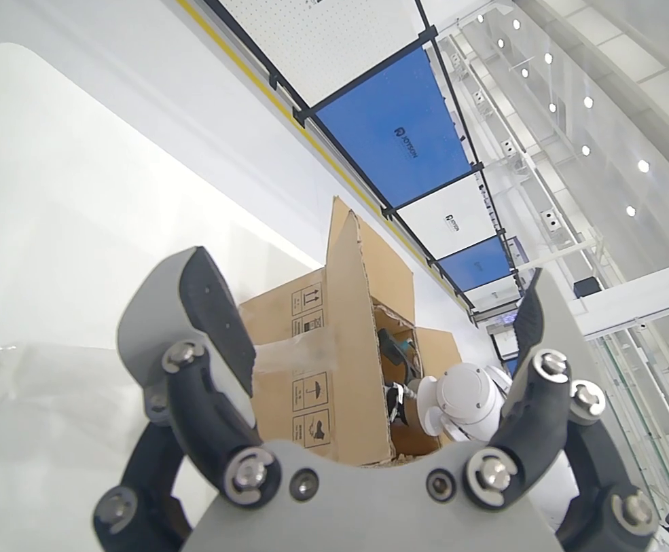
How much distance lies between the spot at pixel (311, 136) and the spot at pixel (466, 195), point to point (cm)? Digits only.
181

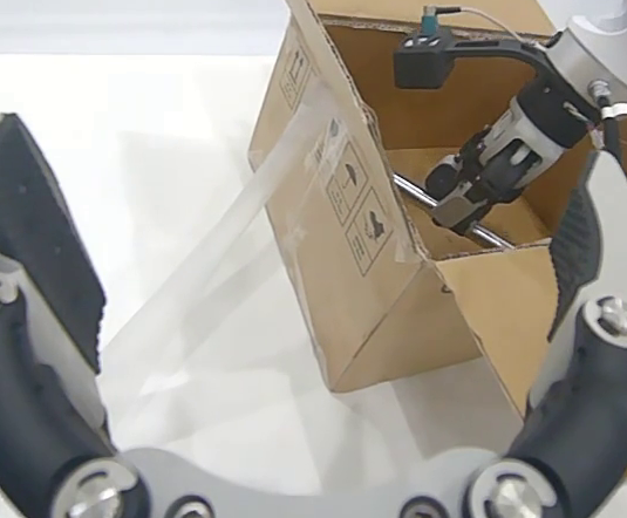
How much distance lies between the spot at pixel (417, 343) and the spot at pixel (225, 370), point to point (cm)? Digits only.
13

